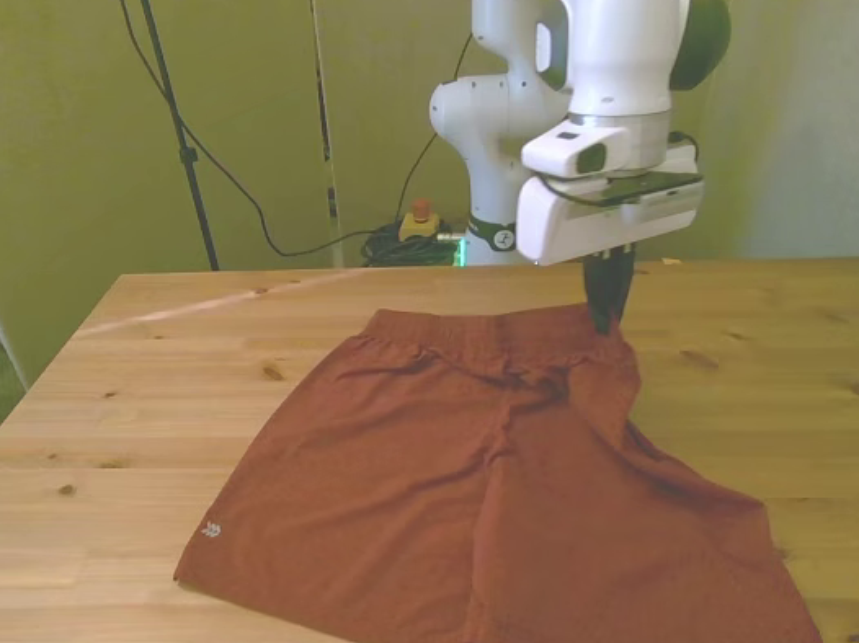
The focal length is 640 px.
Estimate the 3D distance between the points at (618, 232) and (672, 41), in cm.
16.5
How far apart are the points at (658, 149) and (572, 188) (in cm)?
8.5
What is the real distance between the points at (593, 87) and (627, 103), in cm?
3.2
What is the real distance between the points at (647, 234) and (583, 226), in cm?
8.5
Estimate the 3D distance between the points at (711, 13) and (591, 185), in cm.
20.1
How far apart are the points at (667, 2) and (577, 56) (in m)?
0.076
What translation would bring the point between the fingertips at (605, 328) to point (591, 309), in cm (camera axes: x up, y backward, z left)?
2.0, 1.0, 1.6
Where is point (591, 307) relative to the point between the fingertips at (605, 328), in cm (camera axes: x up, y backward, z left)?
2.2, 1.1, 1.7
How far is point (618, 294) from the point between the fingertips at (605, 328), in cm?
4.2
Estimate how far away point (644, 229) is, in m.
0.611
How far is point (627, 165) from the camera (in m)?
0.545
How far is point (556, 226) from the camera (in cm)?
55.7
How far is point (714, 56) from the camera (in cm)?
59.3
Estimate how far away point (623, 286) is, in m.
0.635
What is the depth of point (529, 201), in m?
0.561
